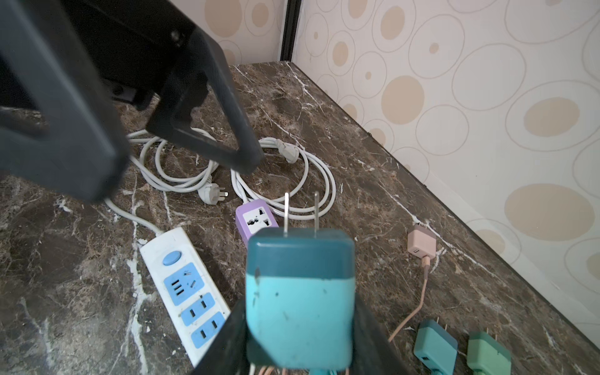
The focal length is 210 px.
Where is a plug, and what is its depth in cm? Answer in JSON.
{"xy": [488, 356], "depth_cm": 27.8}
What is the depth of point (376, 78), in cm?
54.0
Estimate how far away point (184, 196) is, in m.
0.34
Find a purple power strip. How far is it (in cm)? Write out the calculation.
Location: (255, 217)
Edge pixels: (237, 228), (271, 212)
Size in the image = sqrt((271 - 237)**2 + (228 - 212)**2) = 38 px
Real size ~ 5.3 cm
Depth = focal length * real size / size in the image = 210 * 5.3 / 38 = 29.3 cm
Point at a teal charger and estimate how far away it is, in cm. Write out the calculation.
Location: (301, 282)
Edge pixels: (245, 297), (354, 300)
Size in the image = sqrt((354 - 245)**2 + (300 - 297)**2) = 109 px
Real size ~ 4.0 cm
Depth = focal length * real size / size in the image = 210 * 4.0 / 109 = 7.7 cm
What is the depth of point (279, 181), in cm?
40.2
